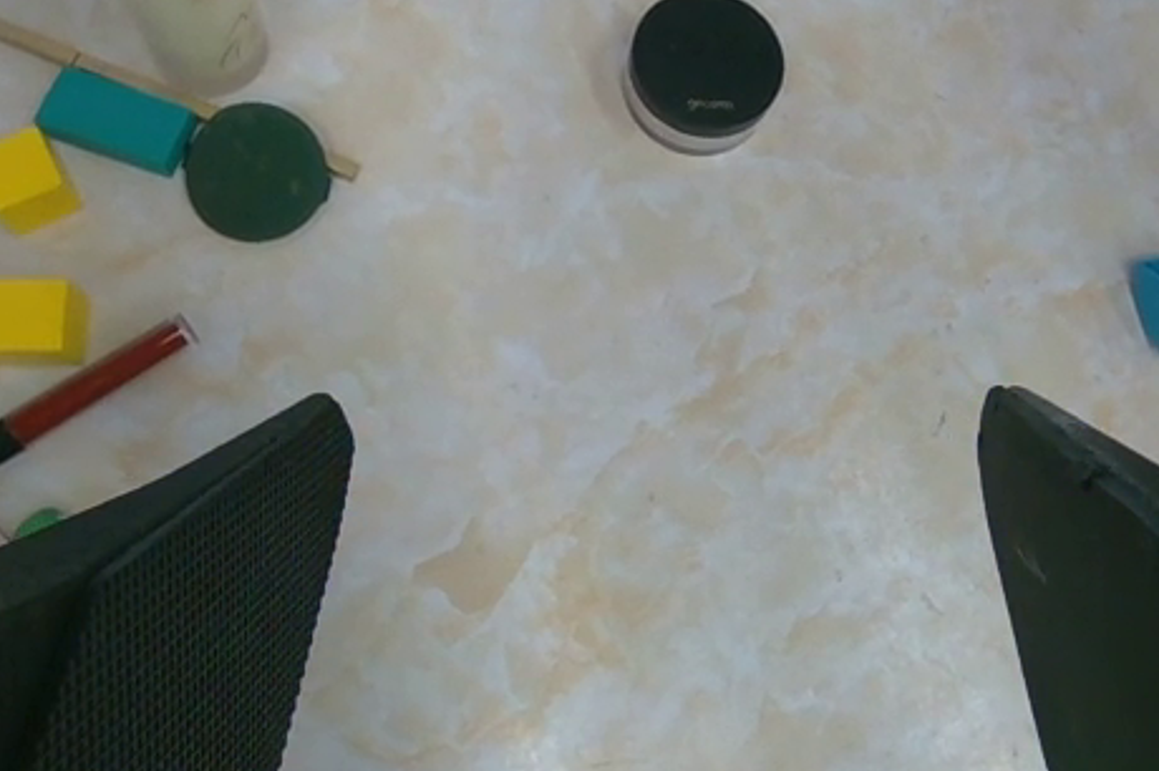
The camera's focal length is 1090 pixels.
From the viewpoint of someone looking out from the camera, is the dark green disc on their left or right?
left
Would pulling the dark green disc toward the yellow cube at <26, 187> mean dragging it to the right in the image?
no
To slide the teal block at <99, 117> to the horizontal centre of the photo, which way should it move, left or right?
right
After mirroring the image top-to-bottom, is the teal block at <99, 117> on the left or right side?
left
